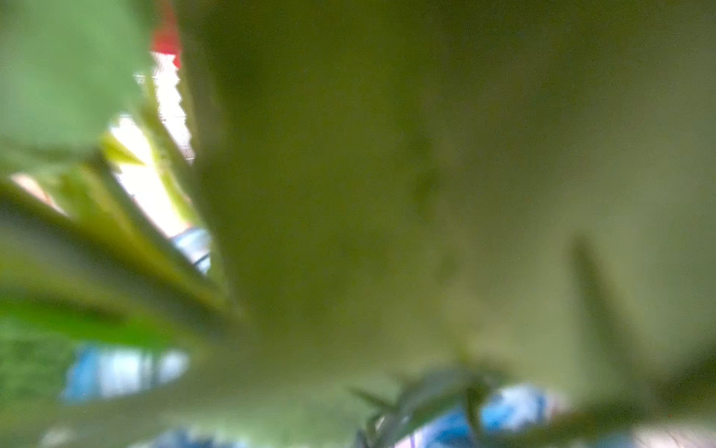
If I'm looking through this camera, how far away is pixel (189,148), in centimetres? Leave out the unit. 10.0
